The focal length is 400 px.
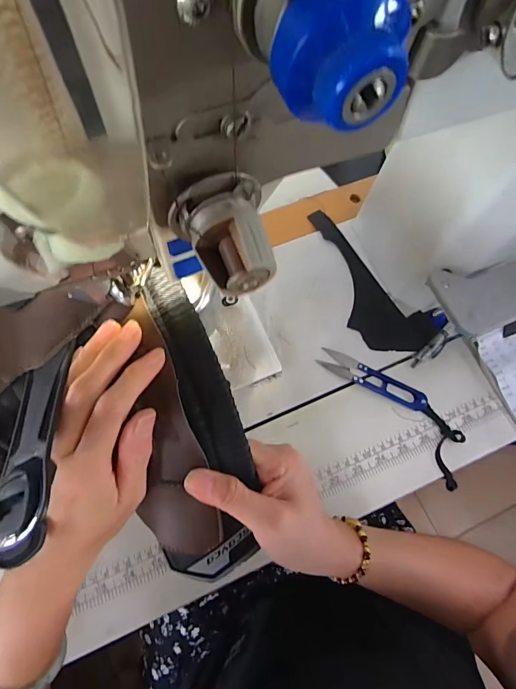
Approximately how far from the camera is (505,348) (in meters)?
0.44

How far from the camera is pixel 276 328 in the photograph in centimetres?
44.3

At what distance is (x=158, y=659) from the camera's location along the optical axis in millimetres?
494

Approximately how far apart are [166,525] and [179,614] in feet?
1.01

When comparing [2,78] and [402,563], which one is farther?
[402,563]

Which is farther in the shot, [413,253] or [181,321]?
[413,253]

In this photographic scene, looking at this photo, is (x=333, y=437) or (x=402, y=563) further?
(x=333, y=437)

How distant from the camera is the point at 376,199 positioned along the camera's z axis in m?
0.41

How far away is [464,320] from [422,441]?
0.13 m

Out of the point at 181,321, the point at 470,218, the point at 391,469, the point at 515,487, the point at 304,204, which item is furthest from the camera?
the point at 515,487

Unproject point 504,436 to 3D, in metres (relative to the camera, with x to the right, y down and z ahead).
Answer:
(0.252, 0.094, 0.407)

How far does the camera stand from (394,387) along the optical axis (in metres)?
0.42

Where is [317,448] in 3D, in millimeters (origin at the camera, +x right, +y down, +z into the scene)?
(60, 104, 400)

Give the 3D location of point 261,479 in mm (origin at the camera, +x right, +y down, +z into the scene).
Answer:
(2, 84, 249)

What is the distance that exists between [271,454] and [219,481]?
37mm

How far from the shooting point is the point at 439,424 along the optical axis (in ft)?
1.33

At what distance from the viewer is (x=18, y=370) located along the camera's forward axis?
245 millimetres

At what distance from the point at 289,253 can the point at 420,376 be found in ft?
0.66

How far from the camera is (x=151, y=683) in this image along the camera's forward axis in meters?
0.49

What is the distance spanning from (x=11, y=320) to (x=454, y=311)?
1.127 ft

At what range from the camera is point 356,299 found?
460 millimetres

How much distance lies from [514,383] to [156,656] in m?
0.54

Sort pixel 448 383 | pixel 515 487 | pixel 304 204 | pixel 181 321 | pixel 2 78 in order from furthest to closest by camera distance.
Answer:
1. pixel 515 487
2. pixel 304 204
3. pixel 448 383
4. pixel 181 321
5. pixel 2 78
